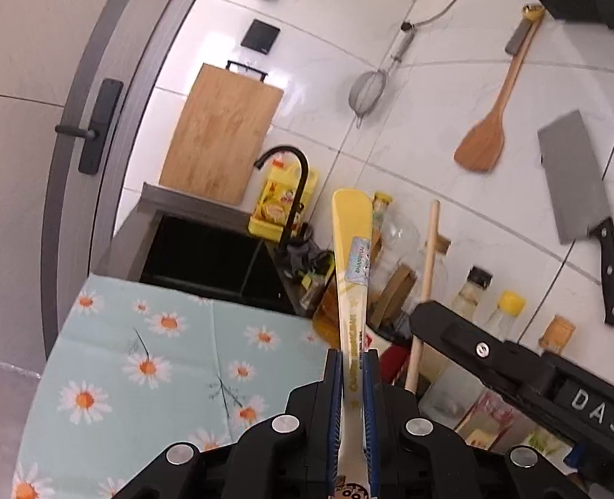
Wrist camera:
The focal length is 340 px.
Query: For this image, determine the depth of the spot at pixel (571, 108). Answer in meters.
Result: Approx. 0.348 m.
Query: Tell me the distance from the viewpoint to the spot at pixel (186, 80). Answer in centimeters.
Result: Approx. 82.7 cm.
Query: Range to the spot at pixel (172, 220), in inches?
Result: Approx. 34.7 in.
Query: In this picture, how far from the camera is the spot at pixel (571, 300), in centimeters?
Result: Approx. 30.9 cm.
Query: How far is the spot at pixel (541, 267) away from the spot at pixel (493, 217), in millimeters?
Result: Approx. 120 mm.
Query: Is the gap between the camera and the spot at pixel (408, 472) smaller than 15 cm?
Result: Yes.
